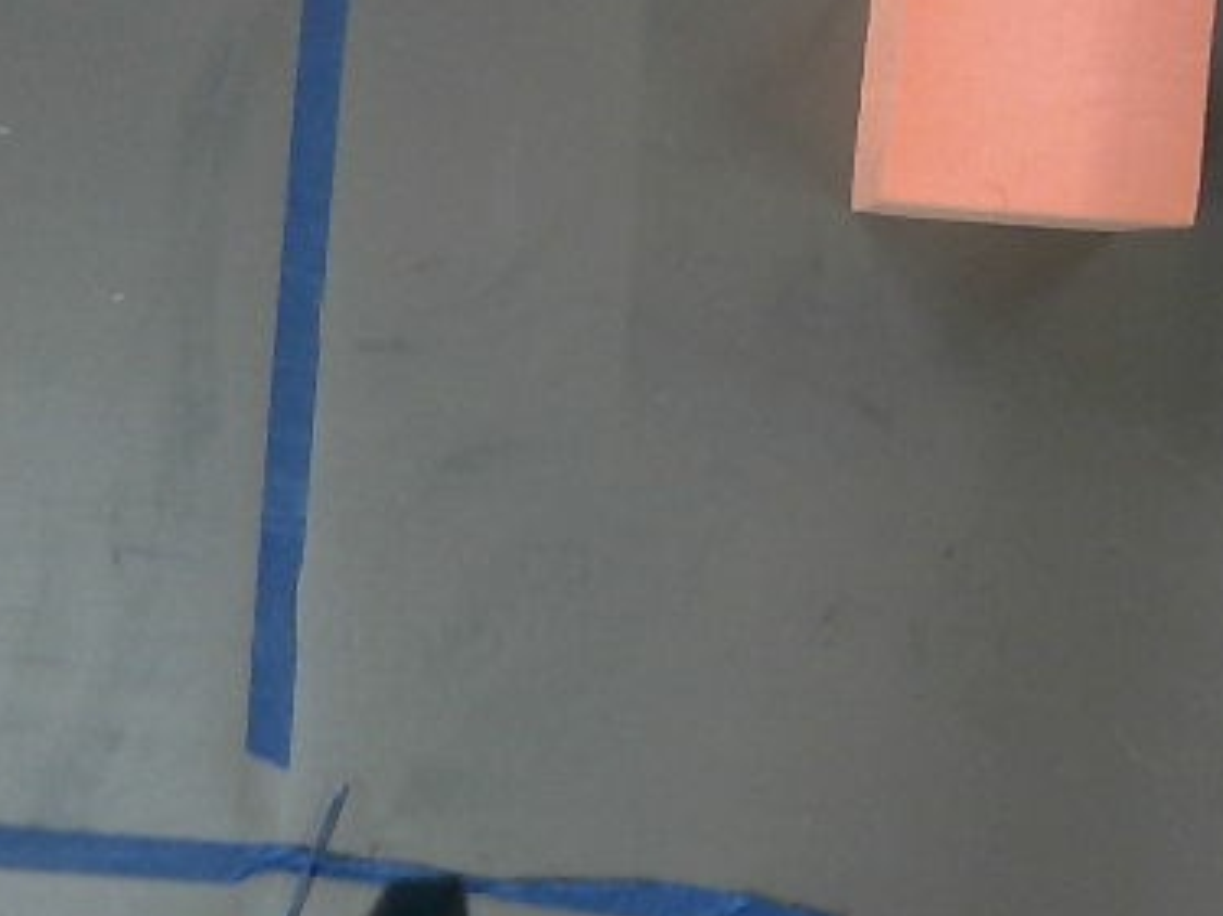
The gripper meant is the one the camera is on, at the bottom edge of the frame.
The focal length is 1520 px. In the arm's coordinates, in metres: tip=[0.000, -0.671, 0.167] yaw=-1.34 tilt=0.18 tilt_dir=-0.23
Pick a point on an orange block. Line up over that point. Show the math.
Orange block: pixel (1038, 14)
Spot straight below the gripper: (805, 658)
Gap right in the picture ≈ 0.043 m
Gap up in the picture ≈ 0.129 m
Picture right, in the arm's axes = (cos(yaw), sin(yaw)) = (cos(-1.34), sin(-1.34)) = (0.229, -0.973)
Picture up, in the arm's axes = (-sin(yaw), cos(yaw)) = (0.973, 0.229)
Move = gap right · picture right + gap up · picture up = 0.043 · (0.229, -0.973) + 0.129 · (0.973, 0.229) = (0.135, -0.012) m
Goal = tip + move = (0.000, -0.671) + (0.135, -0.012) = (0.135, -0.683) m
Distance to move = √(0.135² + (-0.012)²) = 0.136 m
Lined up already (within 0.02 m)? 0.136 ≥ 0.02, so no
